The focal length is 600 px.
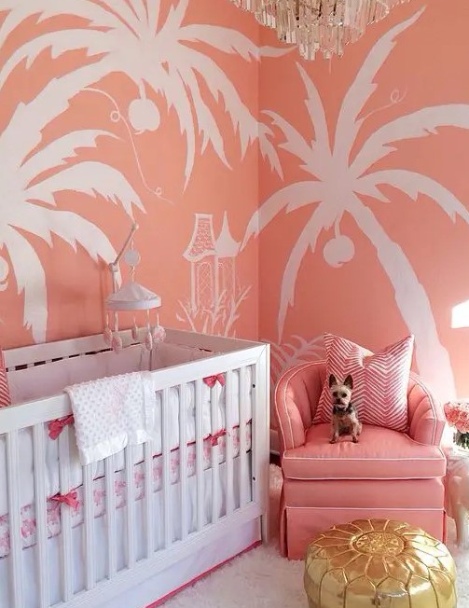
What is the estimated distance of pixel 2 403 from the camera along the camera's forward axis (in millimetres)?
1936

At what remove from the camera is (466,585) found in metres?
2.16

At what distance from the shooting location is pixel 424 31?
2713mm

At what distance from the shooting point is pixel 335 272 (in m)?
3.17

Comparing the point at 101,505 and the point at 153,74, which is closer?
the point at 101,505

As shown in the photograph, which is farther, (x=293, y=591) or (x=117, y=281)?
(x=117, y=281)

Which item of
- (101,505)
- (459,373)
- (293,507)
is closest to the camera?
(101,505)

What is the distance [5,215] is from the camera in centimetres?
232

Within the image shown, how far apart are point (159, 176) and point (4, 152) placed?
78 cm

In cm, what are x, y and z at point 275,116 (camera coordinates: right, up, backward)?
(23, 104, -331)

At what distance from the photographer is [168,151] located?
9.51 feet

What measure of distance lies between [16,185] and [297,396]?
146cm

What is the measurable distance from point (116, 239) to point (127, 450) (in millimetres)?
1131

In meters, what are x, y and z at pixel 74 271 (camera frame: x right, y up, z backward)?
(-0.69, 0.14, -2.58)

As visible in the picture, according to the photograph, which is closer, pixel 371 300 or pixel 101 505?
pixel 101 505

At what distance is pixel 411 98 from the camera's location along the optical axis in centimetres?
279

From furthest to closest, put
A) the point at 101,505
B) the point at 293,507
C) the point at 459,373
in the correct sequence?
1. the point at 459,373
2. the point at 293,507
3. the point at 101,505

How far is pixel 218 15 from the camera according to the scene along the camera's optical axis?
3.07m

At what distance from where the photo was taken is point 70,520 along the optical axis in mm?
1777

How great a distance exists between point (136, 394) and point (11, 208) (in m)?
0.97

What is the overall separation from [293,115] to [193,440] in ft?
6.27

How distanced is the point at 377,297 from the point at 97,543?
5.86 feet

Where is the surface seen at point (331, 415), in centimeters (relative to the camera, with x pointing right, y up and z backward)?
(41, -47, -253)
